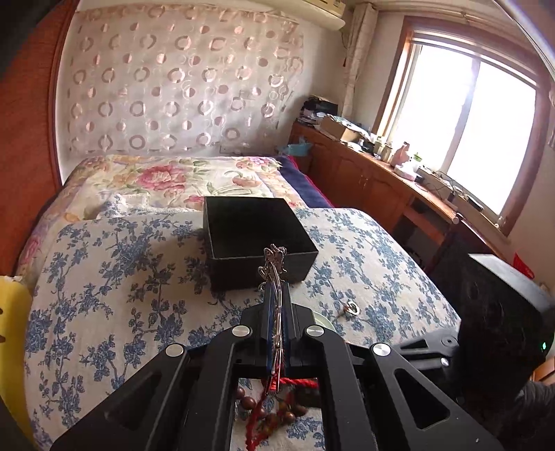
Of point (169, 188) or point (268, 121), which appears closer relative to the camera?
point (169, 188)

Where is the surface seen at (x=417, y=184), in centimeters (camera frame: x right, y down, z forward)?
(101.3, -37.3, 127.1)

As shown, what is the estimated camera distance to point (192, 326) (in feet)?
0.66

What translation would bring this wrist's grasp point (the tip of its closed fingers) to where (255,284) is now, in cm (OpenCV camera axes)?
(-2.7, 2.4, 12.6)

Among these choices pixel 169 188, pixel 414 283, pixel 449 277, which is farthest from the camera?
pixel 169 188

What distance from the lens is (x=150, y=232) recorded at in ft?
0.94

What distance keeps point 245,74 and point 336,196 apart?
1415 millimetres

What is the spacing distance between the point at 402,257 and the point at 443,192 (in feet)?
4.29

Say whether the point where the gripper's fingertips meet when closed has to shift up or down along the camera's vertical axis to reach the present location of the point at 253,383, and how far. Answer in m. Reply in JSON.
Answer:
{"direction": "down", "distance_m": 0.107}

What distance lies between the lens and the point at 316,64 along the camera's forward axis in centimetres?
170.2

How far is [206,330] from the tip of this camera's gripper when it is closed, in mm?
122

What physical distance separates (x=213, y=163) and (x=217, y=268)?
3.795 ft

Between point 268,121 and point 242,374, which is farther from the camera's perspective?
point 268,121

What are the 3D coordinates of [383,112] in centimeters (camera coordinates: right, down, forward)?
(99.6, -115.6, 157.7)

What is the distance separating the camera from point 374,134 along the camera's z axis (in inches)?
67.39

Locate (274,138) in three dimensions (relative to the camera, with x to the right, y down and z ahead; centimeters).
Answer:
(-2.9, -103.9, 211.6)

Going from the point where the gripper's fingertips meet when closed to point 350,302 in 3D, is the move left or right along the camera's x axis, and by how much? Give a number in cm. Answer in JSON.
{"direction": "right", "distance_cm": 10.2}

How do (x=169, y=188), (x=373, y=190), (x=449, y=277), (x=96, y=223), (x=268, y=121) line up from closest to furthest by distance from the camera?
(x=96, y=223), (x=449, y=277), (x=169, y=188), (x=373, y=190), (x=268, y=121)

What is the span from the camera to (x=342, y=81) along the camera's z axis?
5.685 feet

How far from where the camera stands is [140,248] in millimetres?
257

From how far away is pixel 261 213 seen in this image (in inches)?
13.43

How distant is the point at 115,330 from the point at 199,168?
112.3 centimetres

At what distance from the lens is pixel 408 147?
1.32m

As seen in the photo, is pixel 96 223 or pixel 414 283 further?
pixel 414 283

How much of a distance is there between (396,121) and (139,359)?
2294 millimetres

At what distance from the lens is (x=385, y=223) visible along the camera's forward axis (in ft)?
4.49

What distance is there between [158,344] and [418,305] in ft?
1.28
